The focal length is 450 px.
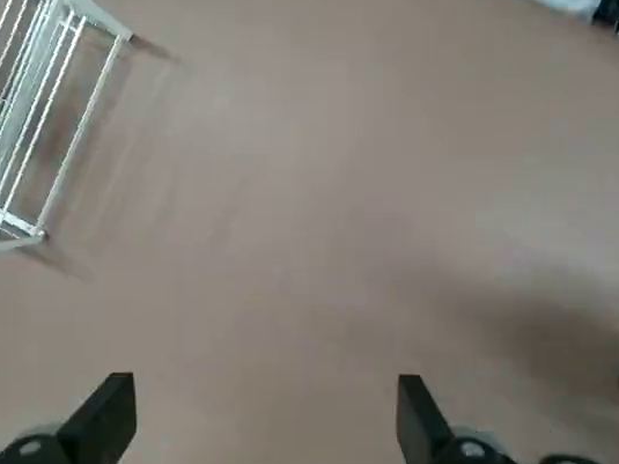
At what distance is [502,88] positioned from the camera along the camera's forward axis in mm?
580

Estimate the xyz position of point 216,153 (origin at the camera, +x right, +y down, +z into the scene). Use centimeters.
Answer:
(-12.4, -10.5, 59.9)

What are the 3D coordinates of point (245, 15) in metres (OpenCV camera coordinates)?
(-0.083, -0.281, 0.581)

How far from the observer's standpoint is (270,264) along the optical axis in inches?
24.03

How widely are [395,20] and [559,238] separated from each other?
354 millimetres

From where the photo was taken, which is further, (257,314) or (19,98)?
(257,314)

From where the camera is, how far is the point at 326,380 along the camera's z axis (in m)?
0.623

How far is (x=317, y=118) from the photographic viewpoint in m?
0.591

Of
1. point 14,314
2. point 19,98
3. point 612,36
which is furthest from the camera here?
point 14,314

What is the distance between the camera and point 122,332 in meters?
0.625

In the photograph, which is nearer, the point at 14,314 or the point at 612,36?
the point at 612,36

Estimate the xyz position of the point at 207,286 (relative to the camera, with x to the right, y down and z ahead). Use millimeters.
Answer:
(-141, 75, 615)

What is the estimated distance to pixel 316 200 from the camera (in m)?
0.601

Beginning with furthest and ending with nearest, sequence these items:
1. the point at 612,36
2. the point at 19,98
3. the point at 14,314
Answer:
the point at 14,314 > the point at 612,36 > the point at 19,98

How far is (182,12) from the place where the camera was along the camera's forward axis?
582 mm

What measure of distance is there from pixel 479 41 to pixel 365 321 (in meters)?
0.391

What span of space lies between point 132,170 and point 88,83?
13.0 centimetres

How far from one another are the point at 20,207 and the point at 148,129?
0.709 feet

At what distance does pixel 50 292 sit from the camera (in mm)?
623

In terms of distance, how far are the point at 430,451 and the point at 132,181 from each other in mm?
581

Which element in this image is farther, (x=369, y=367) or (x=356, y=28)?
(x=369, y=367)

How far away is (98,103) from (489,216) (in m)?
0.544

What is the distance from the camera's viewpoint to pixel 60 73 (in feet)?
1.931
